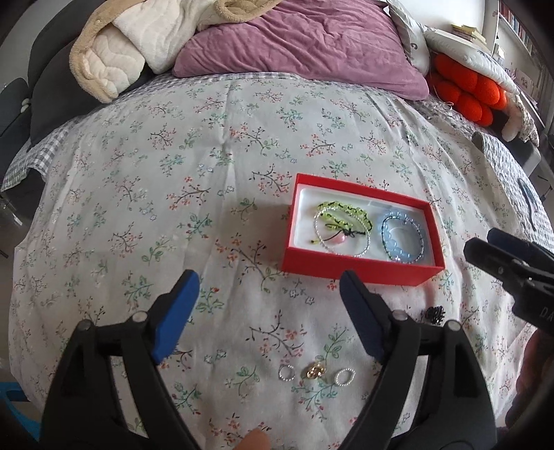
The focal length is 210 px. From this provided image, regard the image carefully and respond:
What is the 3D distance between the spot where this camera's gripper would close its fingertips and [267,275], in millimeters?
90

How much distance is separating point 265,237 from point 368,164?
0.676 feet

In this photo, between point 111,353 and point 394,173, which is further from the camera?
point 394,173

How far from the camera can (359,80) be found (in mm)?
482

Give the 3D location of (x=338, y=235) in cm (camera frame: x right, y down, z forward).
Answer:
(6.9, 1.8, 20.2)

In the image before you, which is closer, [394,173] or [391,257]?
[391,257]

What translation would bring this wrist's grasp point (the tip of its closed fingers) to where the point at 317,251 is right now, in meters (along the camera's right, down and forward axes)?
(0.047, -0.004, 0.064)

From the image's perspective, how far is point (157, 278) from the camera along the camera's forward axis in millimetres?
204

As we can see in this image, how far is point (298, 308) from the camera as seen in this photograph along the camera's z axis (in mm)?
196

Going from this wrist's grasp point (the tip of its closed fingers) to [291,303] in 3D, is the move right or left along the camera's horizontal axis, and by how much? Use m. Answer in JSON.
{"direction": "right", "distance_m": 0.023}

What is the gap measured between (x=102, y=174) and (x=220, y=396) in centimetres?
39.1

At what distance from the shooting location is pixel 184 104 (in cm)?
35.2

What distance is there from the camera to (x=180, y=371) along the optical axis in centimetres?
15.2

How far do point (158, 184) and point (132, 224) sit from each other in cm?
6.9

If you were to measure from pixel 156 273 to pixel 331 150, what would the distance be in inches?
12.01

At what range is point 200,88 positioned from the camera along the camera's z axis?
1.267 feet

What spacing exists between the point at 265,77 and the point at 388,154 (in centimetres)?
32.2

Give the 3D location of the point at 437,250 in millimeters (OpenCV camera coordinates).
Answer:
(191, 37, 182)

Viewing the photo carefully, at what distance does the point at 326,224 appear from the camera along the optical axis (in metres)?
0.21

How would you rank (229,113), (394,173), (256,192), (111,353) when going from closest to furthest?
(111,353), (256,192), (394,173), (229,113)

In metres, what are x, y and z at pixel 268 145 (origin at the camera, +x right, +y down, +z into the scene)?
(0.000, -0.112, 0.318)

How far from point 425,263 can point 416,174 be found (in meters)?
0.20

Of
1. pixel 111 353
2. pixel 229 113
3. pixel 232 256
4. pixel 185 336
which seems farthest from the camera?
pixel 229 113

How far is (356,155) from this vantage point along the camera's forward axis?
321mm

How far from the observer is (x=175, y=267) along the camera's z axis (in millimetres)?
213

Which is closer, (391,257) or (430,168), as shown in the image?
(391,257)

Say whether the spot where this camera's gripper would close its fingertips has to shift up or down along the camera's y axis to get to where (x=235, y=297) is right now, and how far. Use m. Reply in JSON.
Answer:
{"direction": "down", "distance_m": 0.045}
